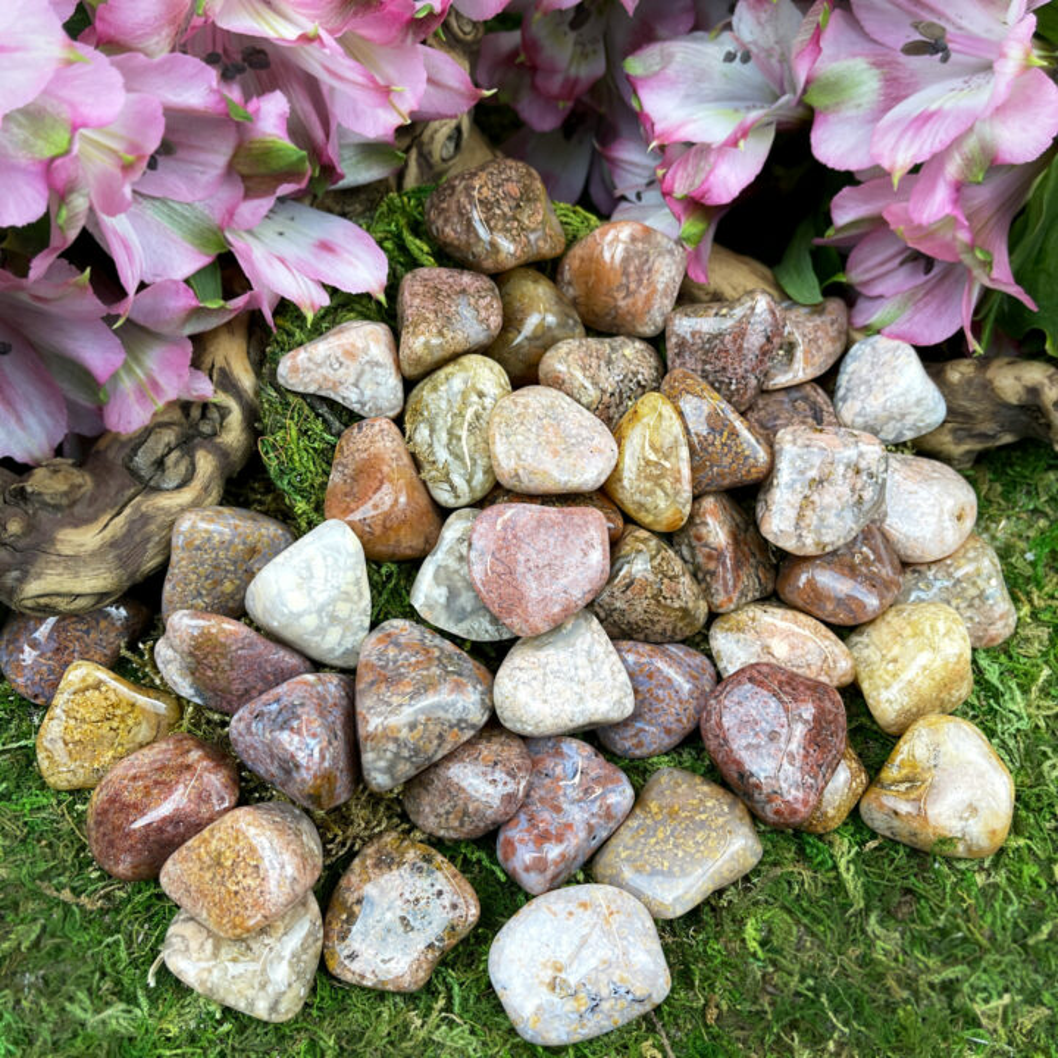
The speckled stone @ <578, 964> from point <513, 278>, distance? 4.7 inches.
If you stretched a string from point <265, 745> straight to point <470, 294>, how long would it be? 3.3 inches.
Camera-to-point <470, 294> range? 11.1 inches.
